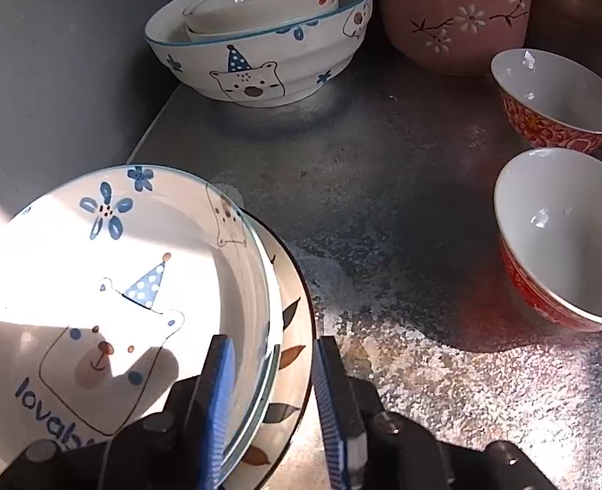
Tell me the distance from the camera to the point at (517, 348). Along the camera's viewing axis, the point at (517, 348) is 16.3 centimetres out.
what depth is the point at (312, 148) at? The point at (312, 148) appears at a camera distance of 26.9 centimetres.
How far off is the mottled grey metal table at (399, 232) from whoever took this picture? Measured from the camera, the mottled grey metal table at (399, 232) is 21.4 centimetres away.
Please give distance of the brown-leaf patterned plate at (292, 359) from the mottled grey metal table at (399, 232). Going straight from the brown-leaf patterned plate at (292, 359) to the mottled grey metal table at (399, 232) covers 10.6 centimetres.
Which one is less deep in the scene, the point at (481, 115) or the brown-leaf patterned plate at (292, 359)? In the comparison between the point at (481, 115) and the brown-leaf patterned plate at (292, 359), the closer to the camera is the brown-leaf patterned plate at (292, 359).
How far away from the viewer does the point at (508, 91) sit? By my estimate, the point at (508, 91) is 20.5 centimetres from the camera.
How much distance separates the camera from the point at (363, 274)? The estimated depth of the point at (363, 274) from the camera is 20.2 centimetres.
